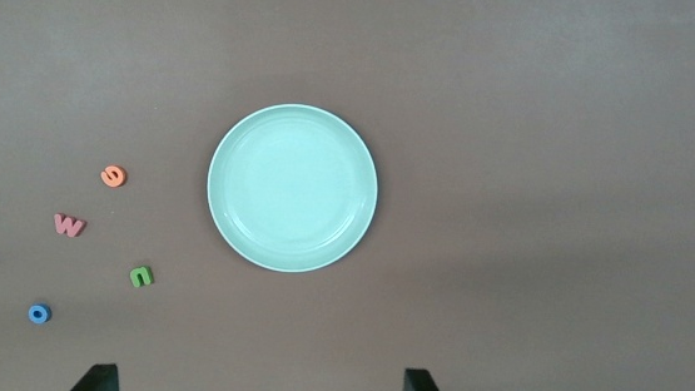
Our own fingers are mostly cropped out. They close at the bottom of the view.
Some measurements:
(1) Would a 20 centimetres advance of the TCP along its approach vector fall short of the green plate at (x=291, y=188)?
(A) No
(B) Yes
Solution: (B) Yes
